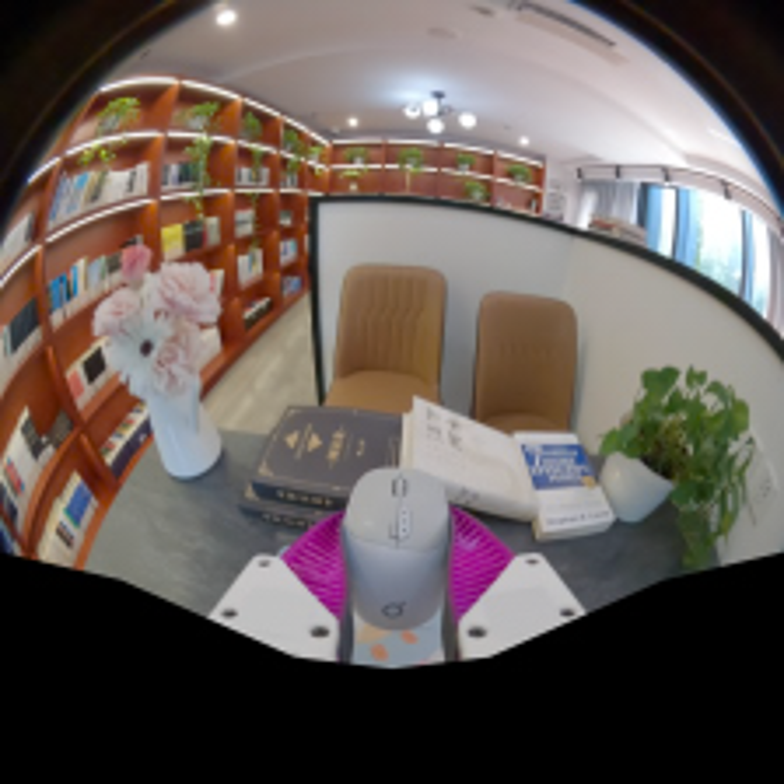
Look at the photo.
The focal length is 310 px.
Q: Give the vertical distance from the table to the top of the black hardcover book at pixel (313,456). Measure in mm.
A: about 74 millimetres
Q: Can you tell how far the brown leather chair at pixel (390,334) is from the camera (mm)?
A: about 1204 millimetres
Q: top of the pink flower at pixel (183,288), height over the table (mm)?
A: about 330 millimetres
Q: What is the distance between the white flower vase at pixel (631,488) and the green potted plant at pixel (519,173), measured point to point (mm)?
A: about 4500 millimetres
